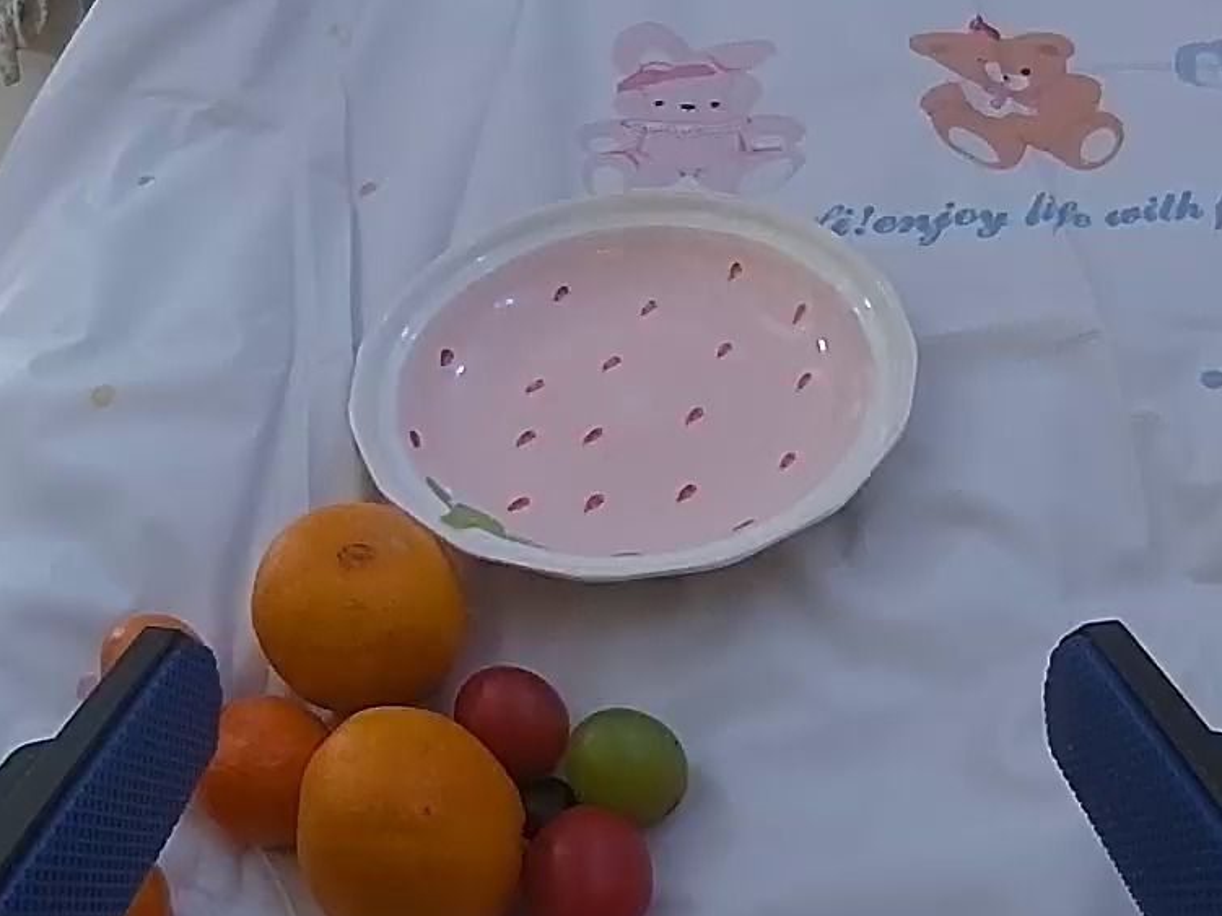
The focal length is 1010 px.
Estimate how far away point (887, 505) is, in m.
0.311
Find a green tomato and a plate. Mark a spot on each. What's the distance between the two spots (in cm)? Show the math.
Green tomato: pixel (625, 760), depth ≈ 24.2 cm
Plate: pixel (635, 386), depth ≈ 37.7 cm
Difference across the image ≈ 9.1 cm
Depth difference = 37.7 - 24.2 = 13.5 cm
Total distance = √(difference across the image² + depth difference²) = √(9.1² + 13.5²) = 16.3 cm
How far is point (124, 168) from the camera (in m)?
0.493
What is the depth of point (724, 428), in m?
0.356
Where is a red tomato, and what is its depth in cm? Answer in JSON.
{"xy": [589, 877], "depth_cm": 21.2}
